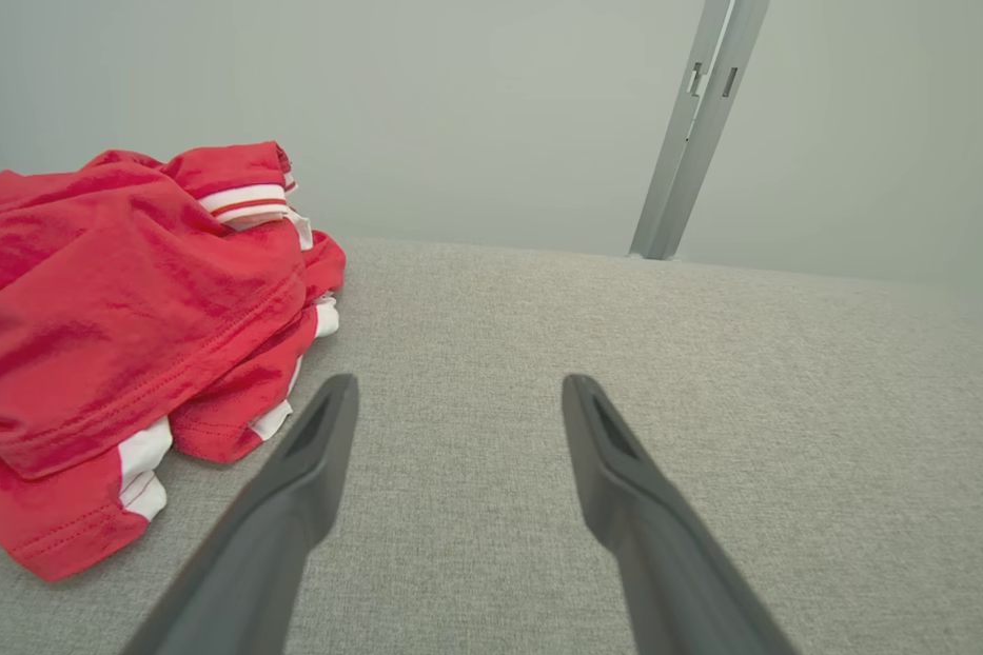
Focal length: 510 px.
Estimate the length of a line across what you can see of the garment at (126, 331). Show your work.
Actual size ≈ 16.4 cm
Edge pixels: (34, 175), (201, 458)
Size in the image = sqrt((201 - 34)^2 + (458 - 175)^2) = 329 px
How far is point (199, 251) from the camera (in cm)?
25.8
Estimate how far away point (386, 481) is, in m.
0.245
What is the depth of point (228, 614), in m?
0.060
